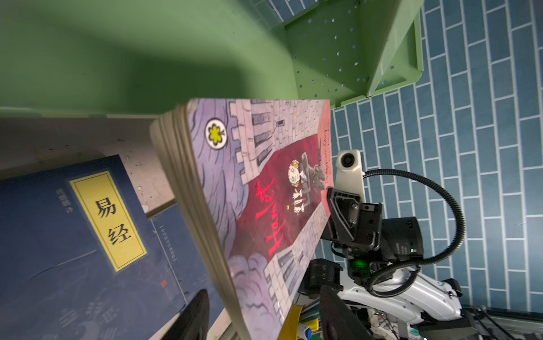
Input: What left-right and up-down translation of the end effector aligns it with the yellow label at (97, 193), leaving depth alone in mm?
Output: Left: 158 millimetres, then up: 0 millimetres
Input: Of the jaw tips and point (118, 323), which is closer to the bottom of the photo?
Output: Point (118, 323)
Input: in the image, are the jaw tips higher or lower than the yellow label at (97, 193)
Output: Lower
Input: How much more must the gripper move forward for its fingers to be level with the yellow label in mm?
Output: Approx. 102 millimetres
